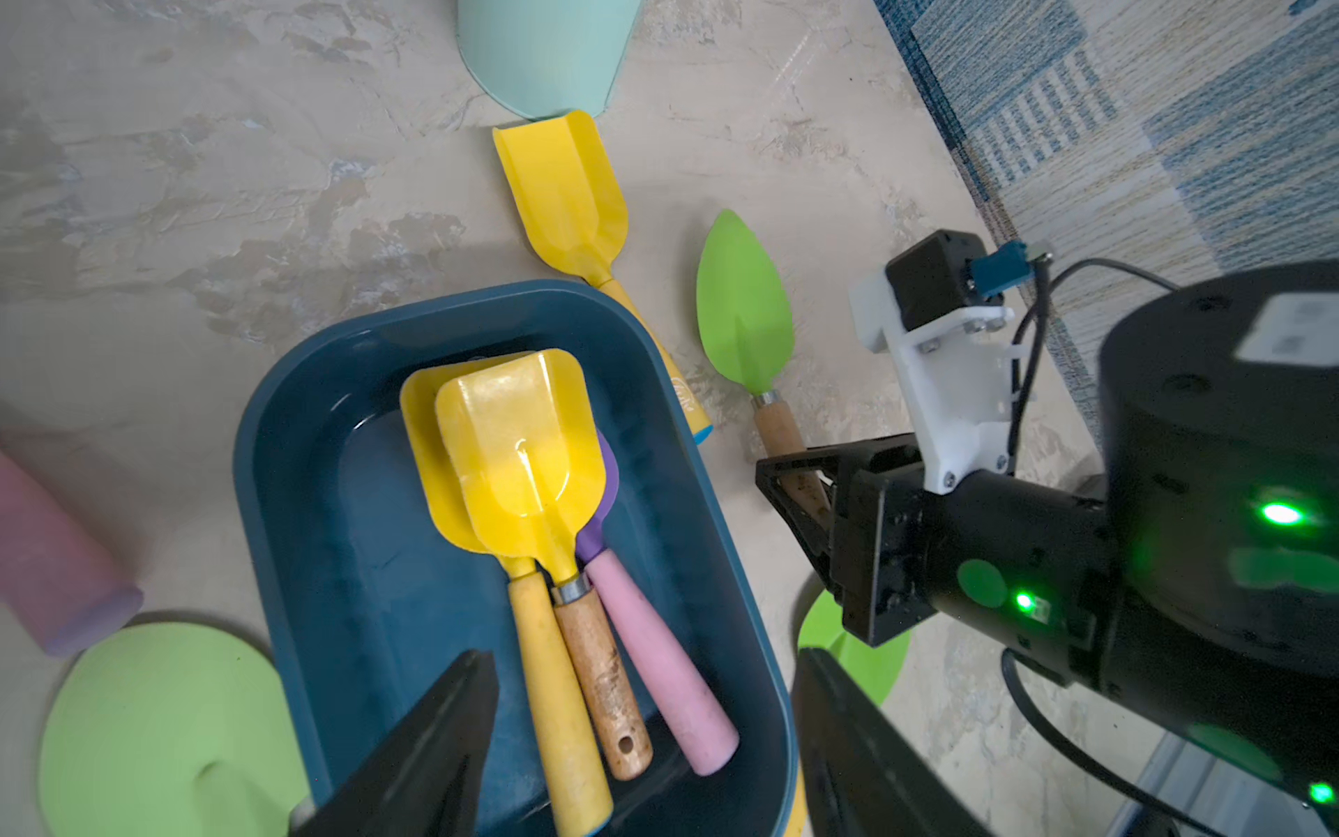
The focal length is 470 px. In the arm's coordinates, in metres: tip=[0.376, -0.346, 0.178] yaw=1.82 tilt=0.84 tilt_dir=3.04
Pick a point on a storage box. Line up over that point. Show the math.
Storage box: pixel (347, 508)
Going straight down, the gripper lands at: (542, 612)
Offset right in the picture ≈ -0.088 m
Offset up in the picture ≈ 0.043 m
Picture right, in the arm's axes = (cos(yaw), sin(yaw)) = (cos(1.82), sin(1.82)) = (-0.247, 0.969)
Picture up, in the arm's axes = (-sin(yaw), cos(yaw)) = (-0.969, -0.247)
Move = offset right · picture right + offset up · picture up = -0.088 · (-0.247, 0.969) + 0.043 · (-0.969, -0.247) = (-0.020, -0.096) m
Target = tip + move = (0.376, -0.346) + (-0.020, -0.096) = (0.356, -0.442) m
Length of the move = √((-0.020)² + (-0.096)²) = 0.098 m
Lined up before the move (within 0.02 m)? 0.098 ≥ 0.02, so no
